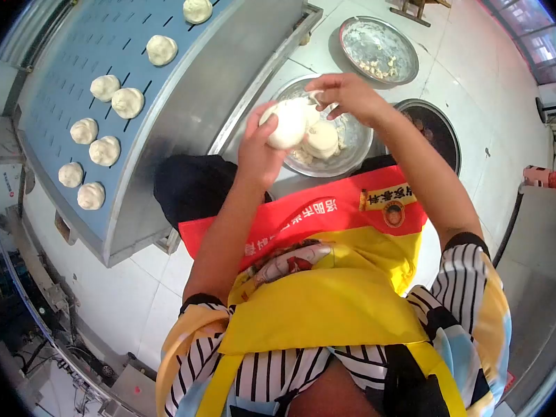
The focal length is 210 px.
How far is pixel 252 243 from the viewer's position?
0.46m

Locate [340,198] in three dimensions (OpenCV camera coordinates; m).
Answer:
(0.149, -0.023, 0.489)

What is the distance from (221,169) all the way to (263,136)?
0.22 metres

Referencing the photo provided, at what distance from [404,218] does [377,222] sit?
0.06 meters

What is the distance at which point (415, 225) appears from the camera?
1.279ft

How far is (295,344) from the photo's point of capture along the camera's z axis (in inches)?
6.81

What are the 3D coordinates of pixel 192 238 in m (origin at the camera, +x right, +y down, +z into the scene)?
(-0.177, 0.062, 0.410)

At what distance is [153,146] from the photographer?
0.36 metres

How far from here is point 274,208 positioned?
509 millimetres

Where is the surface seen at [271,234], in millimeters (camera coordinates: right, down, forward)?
(-15, 59, 479)

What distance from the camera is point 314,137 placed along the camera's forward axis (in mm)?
740

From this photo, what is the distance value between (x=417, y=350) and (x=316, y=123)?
0.77 m

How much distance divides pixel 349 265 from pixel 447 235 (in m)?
0.19

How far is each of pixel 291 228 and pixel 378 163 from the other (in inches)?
13.60

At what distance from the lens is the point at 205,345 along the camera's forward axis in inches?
7.65

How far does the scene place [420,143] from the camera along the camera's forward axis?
24.3 centimetres

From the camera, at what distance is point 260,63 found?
619mm
